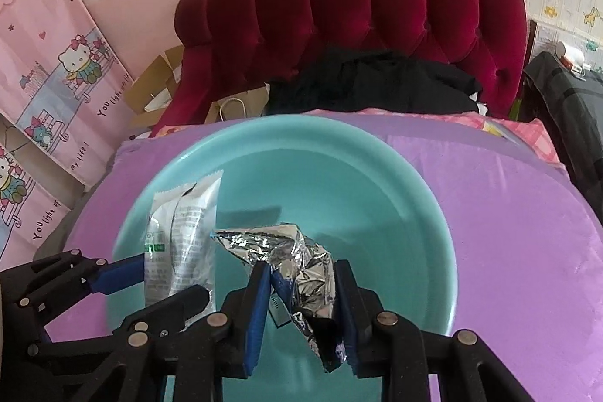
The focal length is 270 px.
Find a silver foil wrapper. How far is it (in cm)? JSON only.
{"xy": [303, 281], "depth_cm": 11.0}
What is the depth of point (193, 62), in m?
0.851
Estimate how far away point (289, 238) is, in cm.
12.8
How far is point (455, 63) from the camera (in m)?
0.673
